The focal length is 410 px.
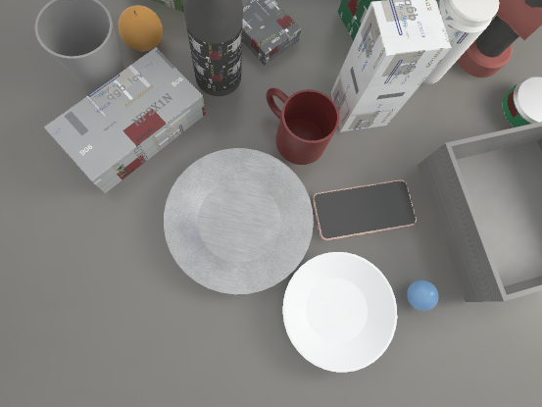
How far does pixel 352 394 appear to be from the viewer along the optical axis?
0.52 meters

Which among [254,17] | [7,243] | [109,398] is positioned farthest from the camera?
[254,17]

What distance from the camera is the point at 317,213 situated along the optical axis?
0.57 meters

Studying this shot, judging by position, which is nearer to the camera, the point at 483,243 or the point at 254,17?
the point at 483,243

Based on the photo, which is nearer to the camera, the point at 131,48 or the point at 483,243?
the point at 483,243

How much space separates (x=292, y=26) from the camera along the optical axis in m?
0.62

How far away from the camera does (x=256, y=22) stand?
61.3 cm

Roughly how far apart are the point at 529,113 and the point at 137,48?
1.930ft

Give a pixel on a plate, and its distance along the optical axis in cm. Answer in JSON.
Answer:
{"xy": [339, 312], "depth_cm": 54.4}

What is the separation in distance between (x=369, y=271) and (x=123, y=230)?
0.34 meters

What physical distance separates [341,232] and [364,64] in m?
0.22

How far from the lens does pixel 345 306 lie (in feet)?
1.79

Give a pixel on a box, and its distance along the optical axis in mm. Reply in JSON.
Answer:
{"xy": [268, 28], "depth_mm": 611}

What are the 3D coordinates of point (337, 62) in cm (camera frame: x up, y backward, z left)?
(22.3, -64.3, -10.5)

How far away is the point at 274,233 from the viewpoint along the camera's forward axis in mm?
563

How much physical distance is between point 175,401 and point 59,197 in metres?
0.31

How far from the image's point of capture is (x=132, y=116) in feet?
1.74

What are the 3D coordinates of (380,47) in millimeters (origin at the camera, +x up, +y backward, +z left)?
(167, -435, -117)

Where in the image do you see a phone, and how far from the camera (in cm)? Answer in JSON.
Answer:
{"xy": [363, 210], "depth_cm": 57.8}

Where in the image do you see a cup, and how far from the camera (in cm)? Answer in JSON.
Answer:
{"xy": [80, 35], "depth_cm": 55.9}

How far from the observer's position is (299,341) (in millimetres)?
515
